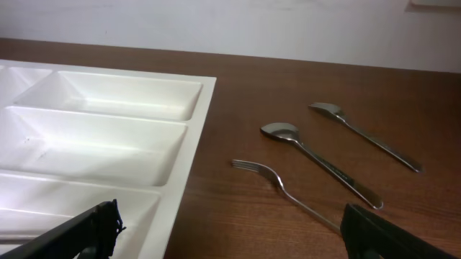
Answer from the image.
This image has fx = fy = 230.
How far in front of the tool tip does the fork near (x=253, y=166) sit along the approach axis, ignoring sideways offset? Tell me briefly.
Around 19.0 cm forward.
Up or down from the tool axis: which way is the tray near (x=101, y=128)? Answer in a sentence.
The gripper should go down.
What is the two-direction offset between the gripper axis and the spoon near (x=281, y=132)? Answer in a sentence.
Go 7.8 cm right and 8.0 cm down.
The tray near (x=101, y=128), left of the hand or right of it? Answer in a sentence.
That's left.
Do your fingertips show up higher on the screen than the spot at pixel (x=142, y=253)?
Yes.
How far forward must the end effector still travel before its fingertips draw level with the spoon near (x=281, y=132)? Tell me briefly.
About 24.7 cm along the axis.
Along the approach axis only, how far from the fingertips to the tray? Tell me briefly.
20.9 cm along the approach axis.
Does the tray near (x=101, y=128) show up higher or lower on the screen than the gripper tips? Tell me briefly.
In the image, the tray near (x=101, y=128) appears higher than the gripper tips.
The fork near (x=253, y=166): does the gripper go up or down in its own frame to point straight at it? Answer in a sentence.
You'd move down.
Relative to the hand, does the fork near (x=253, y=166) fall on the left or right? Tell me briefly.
Right, judging by the image.
